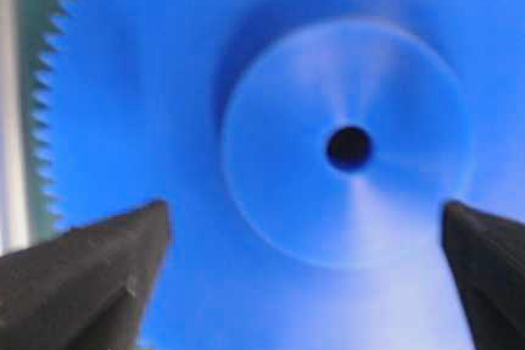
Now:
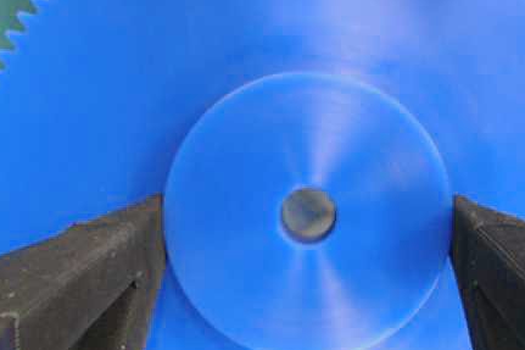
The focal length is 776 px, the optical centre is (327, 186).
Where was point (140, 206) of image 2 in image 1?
moved
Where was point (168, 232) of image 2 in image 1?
moved
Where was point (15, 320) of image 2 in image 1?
on the gripper
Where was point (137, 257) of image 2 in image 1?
on the gripper
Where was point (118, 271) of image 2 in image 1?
on the gripper
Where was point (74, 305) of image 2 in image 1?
on the gripper
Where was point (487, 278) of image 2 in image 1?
on the gripper
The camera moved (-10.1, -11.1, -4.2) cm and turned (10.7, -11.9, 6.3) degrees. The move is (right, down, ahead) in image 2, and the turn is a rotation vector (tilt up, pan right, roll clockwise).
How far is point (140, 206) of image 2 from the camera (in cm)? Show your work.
Match in image 1: it moved, so can't triangulate
Depth ≈ 15.2 cm
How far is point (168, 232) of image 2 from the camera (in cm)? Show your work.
Match in image 1: it moved, so can't triangulate
Depth ≈ 16.7 cm
